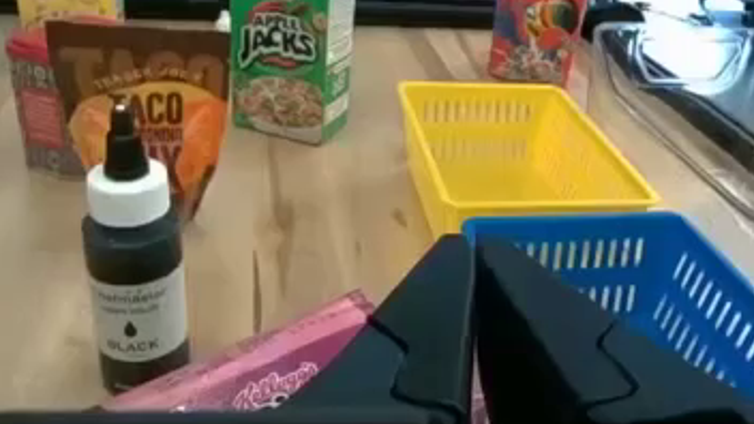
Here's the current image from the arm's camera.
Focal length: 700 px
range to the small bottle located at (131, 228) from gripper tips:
0.171 m.
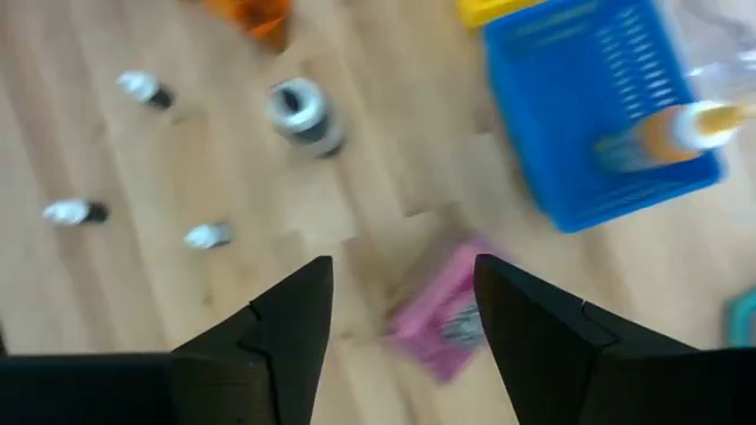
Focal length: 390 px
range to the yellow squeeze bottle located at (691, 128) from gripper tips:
0.203 m.
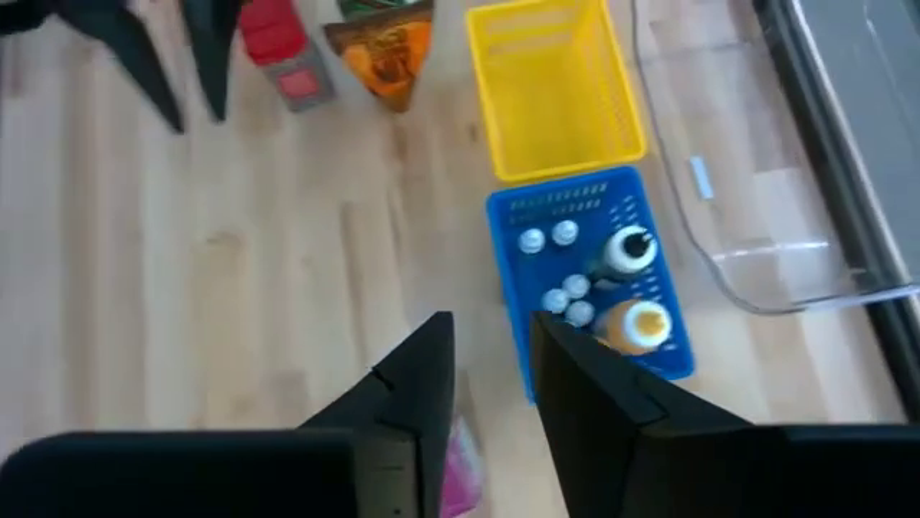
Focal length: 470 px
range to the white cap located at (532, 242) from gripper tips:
0.243 m.
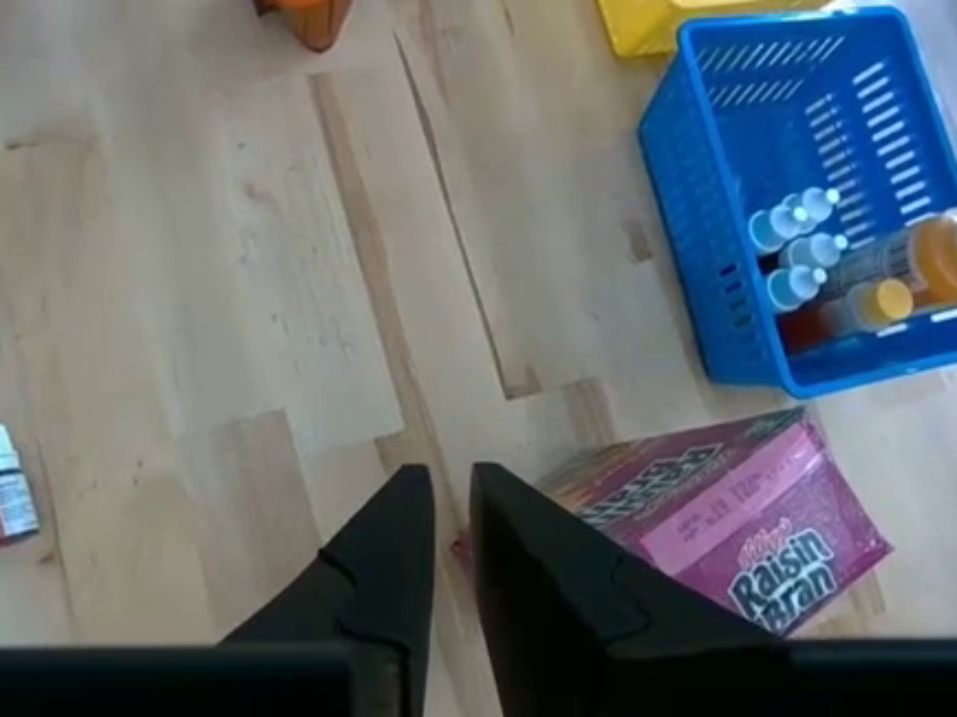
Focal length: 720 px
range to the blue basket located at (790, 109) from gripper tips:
0.329 m.
